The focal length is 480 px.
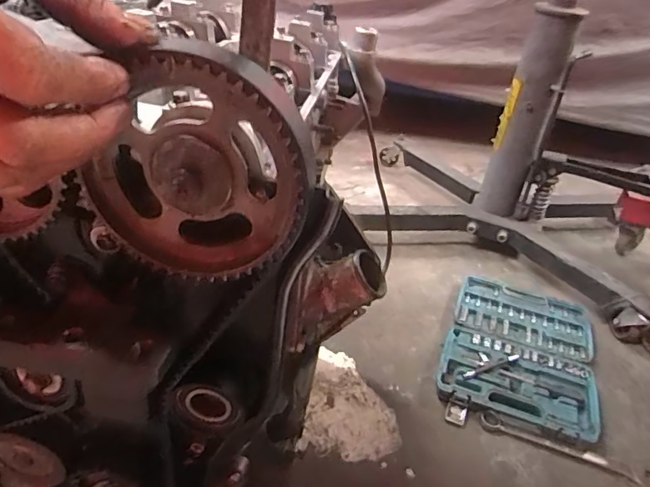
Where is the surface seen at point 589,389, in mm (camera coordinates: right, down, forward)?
(497, 275, 887)

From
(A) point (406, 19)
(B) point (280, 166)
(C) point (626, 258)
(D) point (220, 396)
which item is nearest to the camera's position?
(B) point (280, 166)

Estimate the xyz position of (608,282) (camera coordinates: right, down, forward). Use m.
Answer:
(0.652, 0.090, 1.095)

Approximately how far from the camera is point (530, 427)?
816 mm

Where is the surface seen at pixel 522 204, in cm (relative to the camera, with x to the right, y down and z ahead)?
(54.0, -10.5, 131.2)

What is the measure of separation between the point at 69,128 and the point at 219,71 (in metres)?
0.063

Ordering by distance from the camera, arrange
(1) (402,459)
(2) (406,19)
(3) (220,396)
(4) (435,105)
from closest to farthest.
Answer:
(3) (220,396), (1) (402,459), (2) (406,19), (4) (435,105)

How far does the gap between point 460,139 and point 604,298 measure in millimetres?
930

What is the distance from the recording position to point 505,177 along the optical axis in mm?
1312

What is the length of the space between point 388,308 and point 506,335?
0.257m

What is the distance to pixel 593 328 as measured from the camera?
108.1 cm

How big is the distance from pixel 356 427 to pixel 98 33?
0.722 metres

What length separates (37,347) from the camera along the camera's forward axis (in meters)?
0.250

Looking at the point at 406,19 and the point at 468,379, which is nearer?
the point at 468,379

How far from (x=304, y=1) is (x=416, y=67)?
44.4cm

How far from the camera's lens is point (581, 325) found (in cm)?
106.4

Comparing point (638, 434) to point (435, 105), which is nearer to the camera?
point (638, 434)

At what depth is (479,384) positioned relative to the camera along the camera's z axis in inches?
33.93

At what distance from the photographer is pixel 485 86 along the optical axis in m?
1.634

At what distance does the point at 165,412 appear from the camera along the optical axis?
33.1 centimetres

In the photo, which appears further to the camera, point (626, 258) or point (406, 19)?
point (406, 19)

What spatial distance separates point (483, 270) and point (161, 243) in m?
1.112

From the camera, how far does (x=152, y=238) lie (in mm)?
266
